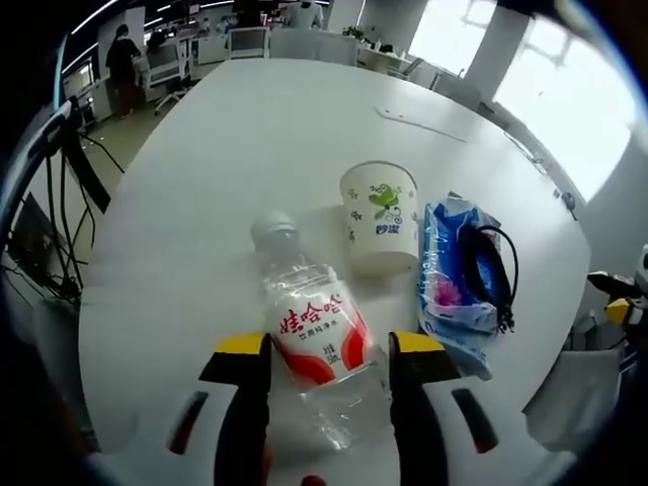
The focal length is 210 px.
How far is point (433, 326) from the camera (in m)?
0.150
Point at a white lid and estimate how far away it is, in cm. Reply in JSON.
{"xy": [273, 222], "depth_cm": 13.5}
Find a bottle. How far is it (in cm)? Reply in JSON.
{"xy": [336, 363], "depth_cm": 9.2}
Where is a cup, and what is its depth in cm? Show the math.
Position in the image: (379, 189)
Opposite edges: (346, 221), (416, 216)
Span in pixels = sqrt((416 - 346)^2 + (221 - 216)^2) = 70 px
True span ≈ 5.5 cm
Distance = focal length * true span / span in pixels = 210 * 5.5 / 70 = 16.5 cm
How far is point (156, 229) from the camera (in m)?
0.158
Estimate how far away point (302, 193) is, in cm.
21.7
